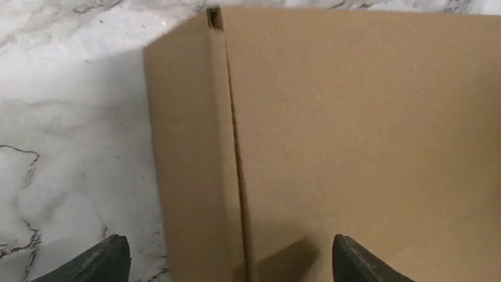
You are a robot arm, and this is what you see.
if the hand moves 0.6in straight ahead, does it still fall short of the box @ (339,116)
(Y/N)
Y
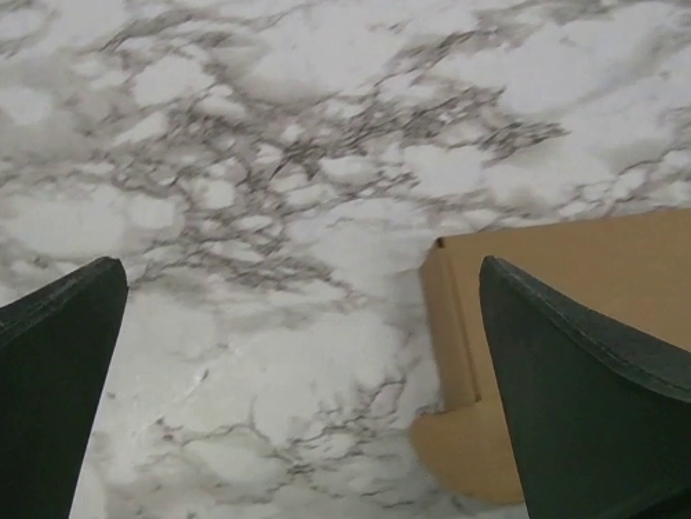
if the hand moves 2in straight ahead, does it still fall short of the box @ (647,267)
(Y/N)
Y
